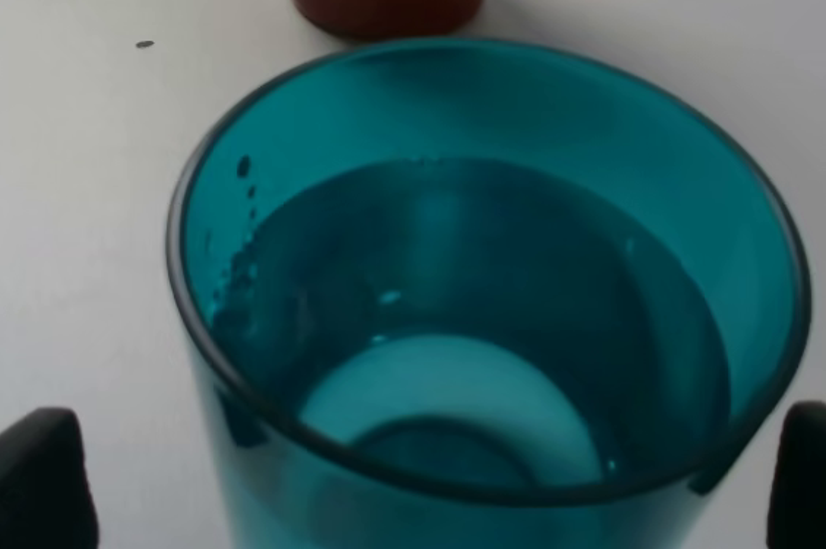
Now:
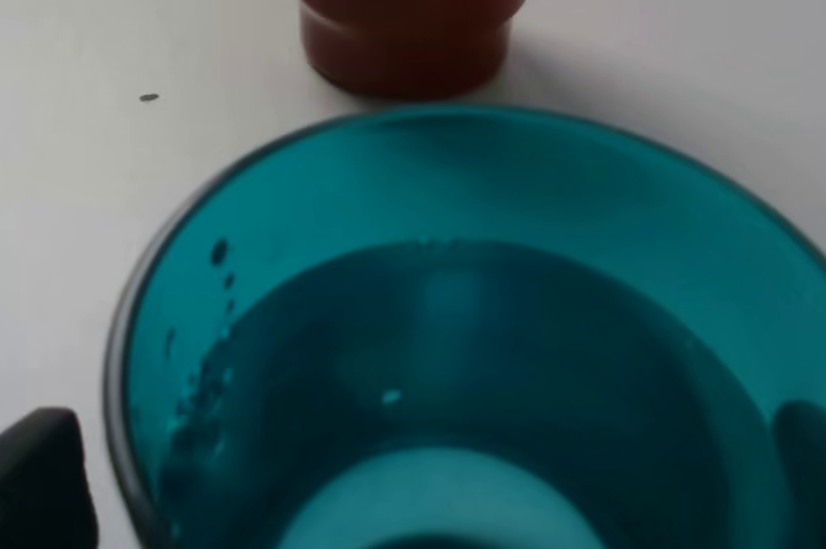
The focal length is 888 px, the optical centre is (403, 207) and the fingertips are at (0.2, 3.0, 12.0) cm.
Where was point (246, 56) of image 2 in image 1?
[236, 2]
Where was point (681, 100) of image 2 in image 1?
[652, 33]
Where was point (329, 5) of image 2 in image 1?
out of view
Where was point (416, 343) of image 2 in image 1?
[410, 249]
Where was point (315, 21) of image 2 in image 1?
out of view
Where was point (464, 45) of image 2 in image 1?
out of view
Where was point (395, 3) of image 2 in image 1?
out of view
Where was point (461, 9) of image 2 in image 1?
out of view
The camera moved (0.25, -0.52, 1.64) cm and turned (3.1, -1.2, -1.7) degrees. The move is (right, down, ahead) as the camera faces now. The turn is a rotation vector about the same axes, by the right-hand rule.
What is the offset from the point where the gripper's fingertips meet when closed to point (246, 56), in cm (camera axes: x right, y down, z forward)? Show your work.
In image 1: (236, 2)
Lens distortion: small
Without the rotation = (236, 2) rotated by (-3.1, 1.2, 1.7) degrees = (262, 48)
Disparity in x = 262 − 246 = 16 px
Pixels from centre = 262 − 403 = -141 px
Depth = (focal length × move right − pixels from centre × move ahead) / disparity = (888 × 0.25 − (-141) × 1.64) / 16 = (222 − (-231.24)) / 16 = 453.24 / 16 = 28.3 cm
Right of the camera = (x − centre x) × depth / focal length = (246 − 403) × 28.3 / 888 = -5.0 cm
Down from the camera = (y − centre y) × depth / focal length = (56 − 207) × 28.3 / 888 = -4.8 cm
From the fingertips = (right, down, depth) − fingertips = (-5.0, -4.8, 28.3) − (0.2, 3.0, 12.0) = (-5.2, -7.8, 16.3) cm
Between the fingers? no
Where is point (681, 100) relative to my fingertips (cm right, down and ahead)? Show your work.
In image 1: (652, 33)
Lens distortion: small, but the point shifts too little to triangulate reliably
Depth by eye ≈ 29.1 cm
Right of the camera = (x − centre x) × depth / focal length = (681 − 403) × 29.1 / 888 = 9.1 cm
Down from the camera = (y − centre y) × depth / focal length = (100 − 207) × 29.1 / 888 = -3.5 cm
From the fingertips = (right, down, depth) − fingertips = (9.1, -3.5, 29.1) − (0.2, 3.0, 12.0) = (8.9, -6.5, 17.1) cm
Between the fingers? no
